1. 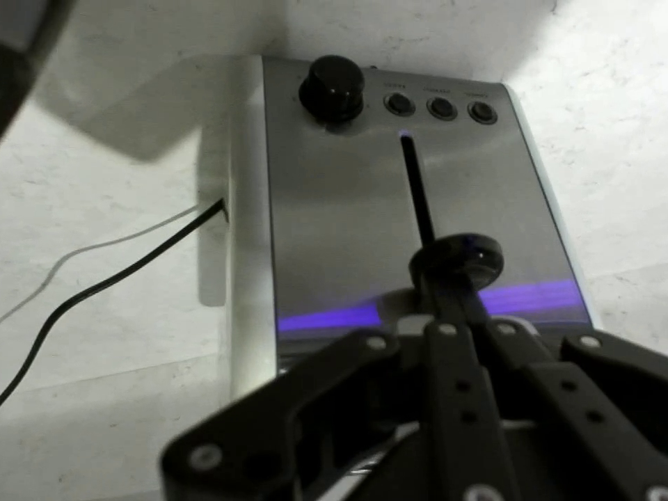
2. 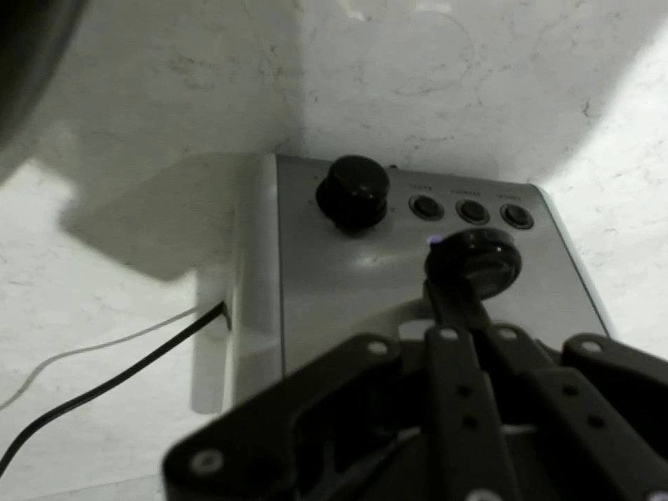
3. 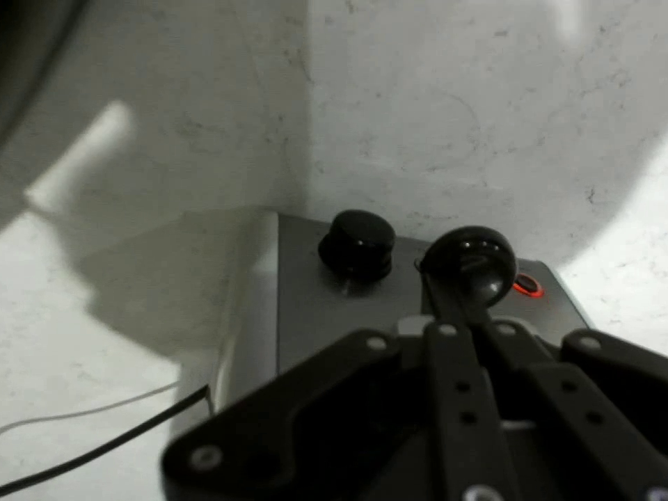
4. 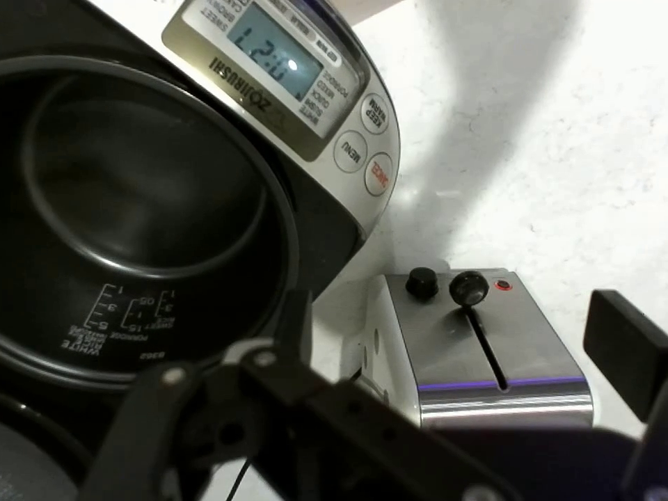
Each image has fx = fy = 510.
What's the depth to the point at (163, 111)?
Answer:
36.0cm
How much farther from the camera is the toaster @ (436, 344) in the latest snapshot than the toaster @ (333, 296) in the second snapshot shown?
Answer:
21.0cm
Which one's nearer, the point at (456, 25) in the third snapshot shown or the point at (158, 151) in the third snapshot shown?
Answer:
The point at (456, 25) in the third snapshot shown
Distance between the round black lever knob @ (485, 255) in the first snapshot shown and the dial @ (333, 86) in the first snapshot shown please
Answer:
10.4cm
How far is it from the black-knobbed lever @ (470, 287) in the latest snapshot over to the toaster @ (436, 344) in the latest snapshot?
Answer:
5.6cm
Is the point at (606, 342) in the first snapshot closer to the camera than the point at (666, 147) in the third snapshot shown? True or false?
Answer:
True
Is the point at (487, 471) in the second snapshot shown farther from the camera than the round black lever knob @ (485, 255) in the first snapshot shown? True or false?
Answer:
False
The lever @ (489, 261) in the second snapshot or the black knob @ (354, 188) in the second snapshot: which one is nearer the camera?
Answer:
The lever
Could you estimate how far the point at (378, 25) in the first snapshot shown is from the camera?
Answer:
25.7cm
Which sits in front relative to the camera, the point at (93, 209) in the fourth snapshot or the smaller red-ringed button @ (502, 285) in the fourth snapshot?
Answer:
The point at (93, 209) in the fourth snapshot
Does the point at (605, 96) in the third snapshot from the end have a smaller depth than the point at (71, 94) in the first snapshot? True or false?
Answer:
True
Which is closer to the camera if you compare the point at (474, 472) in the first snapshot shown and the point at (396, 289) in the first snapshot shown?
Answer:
The point at (474, 472) in the first snapshot shown
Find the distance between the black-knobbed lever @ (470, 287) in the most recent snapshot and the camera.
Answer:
41.3cm
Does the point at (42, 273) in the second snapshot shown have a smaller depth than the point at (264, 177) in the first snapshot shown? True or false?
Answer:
False
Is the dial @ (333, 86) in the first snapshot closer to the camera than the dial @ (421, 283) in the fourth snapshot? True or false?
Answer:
True
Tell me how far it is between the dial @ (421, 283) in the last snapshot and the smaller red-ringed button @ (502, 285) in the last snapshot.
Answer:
8.1cm
